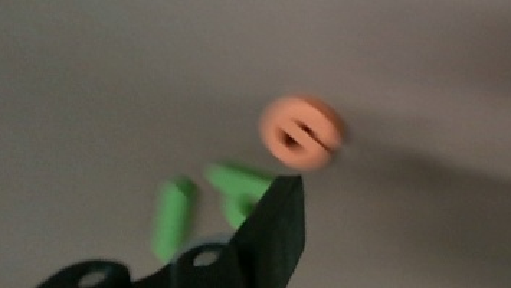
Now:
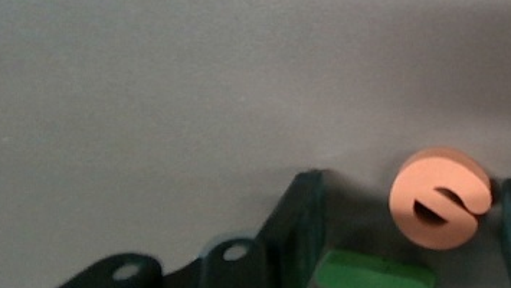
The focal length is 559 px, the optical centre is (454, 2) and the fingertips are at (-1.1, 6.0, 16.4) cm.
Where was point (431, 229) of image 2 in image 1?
[291, 151]
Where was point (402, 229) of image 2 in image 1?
[267, 146]
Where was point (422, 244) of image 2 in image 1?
[282, 160]
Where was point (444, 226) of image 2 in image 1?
[302, 152]
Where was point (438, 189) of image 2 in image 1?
[298, 124]
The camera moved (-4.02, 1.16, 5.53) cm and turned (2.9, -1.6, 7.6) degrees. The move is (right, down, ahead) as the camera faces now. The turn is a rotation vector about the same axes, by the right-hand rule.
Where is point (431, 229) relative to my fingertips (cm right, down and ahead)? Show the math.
Same point in image 1: (291, 151)
Lens distortion: small
Without the rotation = (291, 151) rotated by (-2.9, 1.6, -7.6) degrees = (328, 200)
Shift in x = 328 - 431 = -103 px
Pixels from centre = 328 - 454 = -126 px
Depth = (focal length * move right - pixels from centre * move ahead) / shift = (559 * (-4.02) - (-126) * 5.53) / (-103) = (-2247.18 - (-696.78)) / (-103) = -1550.4 / (-103) = 15.1 cm
Right of the camera = (x - centre x) * depth / focal length = (431 - 454) * 15.1 / 559 = -0.6 cm
Down from the camera = (y - centre y) * depth / focal length = (229 - 2) * 15.1 / 559 = 6.1 cm
From the fingertips = (right, down, depth) - fingertips = (-0.6, 6.1, 15.1) - (-1.1, 6.0, 16.4) = (0.5, 0.1, -1.3) cm
Would the fingertips close on that exact spot? yes
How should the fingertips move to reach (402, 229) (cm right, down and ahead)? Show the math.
Same point in image 1: (267, 146)
Lens distortion: small
Without the rotation = (267, 146) rotated by (-2.9, 1.6, -7.6) degrees = (304, 198)
Shift in x = 304 - 402 = -98 px
Pixels from centre = 304 - 454 = -150 px
Depth = (focal length * move right - pixels from centre * move ahead) / shift = (559 * (-4.02) - (-150) * 5.53) / (-98) = (-2247.18 - (-829.5)) / (-98) = -1417.68 / (-98) = 14.5 cm
Right of the camera = (x - centre x) * depth / focal length = (402 - 454) * 14.5 / 559 = -1.3 cm
Down from the camera = (y - centre y) * depth / focal length = (229 - 2) * 14.5 / 559 = 5.9 cm
From the fingertips = (right, down, depth) - fingertips = (-1.3, 5.9, 14.5) - (-1.1, 6.0, 16.4) = (-0.2, -0.1, -1.9) cm
Would the fingertips close on that exact spot? yes
